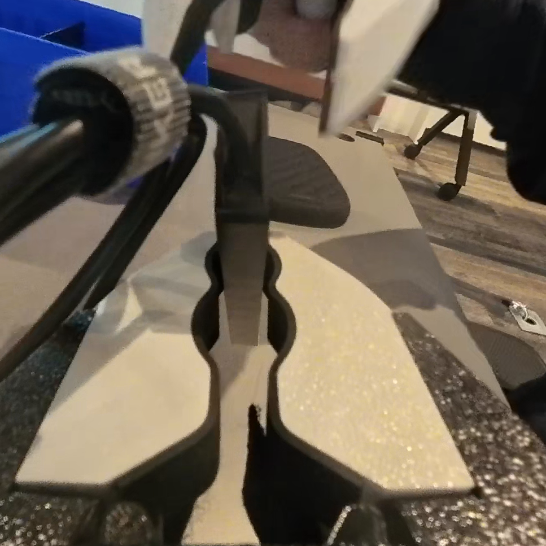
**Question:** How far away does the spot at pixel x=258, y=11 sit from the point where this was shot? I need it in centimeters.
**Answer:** About 18.1 cm

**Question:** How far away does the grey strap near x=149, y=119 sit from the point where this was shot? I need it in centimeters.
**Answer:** About 6.7 cm

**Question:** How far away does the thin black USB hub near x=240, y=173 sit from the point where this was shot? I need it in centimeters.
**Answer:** About 8.6 cm

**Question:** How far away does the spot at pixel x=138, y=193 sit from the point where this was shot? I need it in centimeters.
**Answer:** About 10.1 cm

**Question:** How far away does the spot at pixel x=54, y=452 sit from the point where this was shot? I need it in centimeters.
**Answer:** About 6.6 cm

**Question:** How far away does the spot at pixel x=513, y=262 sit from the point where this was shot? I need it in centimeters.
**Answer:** About 235.9 cm

